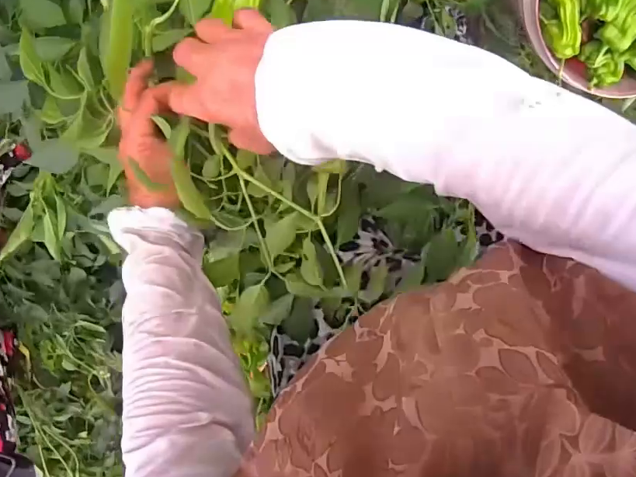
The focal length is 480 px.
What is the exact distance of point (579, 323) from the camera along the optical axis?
0.593 ft

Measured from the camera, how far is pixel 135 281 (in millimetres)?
375

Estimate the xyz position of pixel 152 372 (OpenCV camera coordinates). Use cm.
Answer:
(-12.7, 10.0, 33.7)

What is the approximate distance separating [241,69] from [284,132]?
56mm

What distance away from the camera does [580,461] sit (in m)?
0.109

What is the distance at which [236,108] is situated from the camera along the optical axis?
0.984ft

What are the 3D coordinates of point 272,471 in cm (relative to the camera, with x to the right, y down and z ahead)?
(-2.4, 11.0, 20.7)

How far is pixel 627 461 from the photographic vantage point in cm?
10.2

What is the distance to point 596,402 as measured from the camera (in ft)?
0.498

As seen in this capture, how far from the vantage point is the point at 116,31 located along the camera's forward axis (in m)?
0.298

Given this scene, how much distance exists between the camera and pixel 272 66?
0.868ft

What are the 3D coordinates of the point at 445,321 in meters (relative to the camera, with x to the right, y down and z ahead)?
(0.052, 0.035, 0.190)

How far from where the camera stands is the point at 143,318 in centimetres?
35.5
